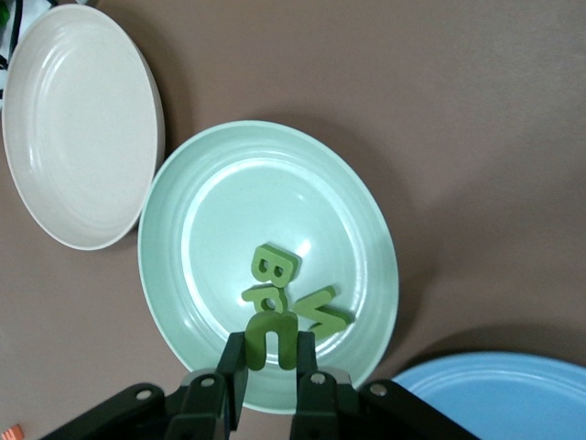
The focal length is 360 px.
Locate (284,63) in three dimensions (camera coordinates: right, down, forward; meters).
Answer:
(-0.007, -0.105, 0.236)

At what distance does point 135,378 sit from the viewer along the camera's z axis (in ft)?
1.13

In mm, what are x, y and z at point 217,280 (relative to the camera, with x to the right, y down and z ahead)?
(-60, 45, 275)

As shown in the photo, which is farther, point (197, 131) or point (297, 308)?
point (197, 131)

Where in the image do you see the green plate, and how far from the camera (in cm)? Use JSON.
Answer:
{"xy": [211, 212], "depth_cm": 26.8}

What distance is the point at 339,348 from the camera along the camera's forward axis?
235 mm

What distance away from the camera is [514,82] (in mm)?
184

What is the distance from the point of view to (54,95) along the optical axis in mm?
326

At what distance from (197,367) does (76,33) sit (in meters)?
0.29

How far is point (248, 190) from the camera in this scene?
25.3 centimetres

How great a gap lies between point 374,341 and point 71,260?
0.32 m

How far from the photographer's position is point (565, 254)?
185 millimetres

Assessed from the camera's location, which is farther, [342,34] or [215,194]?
[215,194]

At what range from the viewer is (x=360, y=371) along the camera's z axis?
21.5 cm

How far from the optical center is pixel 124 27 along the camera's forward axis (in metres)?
0.29

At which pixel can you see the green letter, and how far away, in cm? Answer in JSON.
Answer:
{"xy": [271, 320], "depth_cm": 14.7}

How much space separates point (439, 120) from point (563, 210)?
8.0 cm

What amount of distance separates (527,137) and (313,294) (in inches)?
6.06

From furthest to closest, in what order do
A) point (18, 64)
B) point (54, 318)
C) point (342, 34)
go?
point (54, 318)
point (18, 64)
point (342, 34)
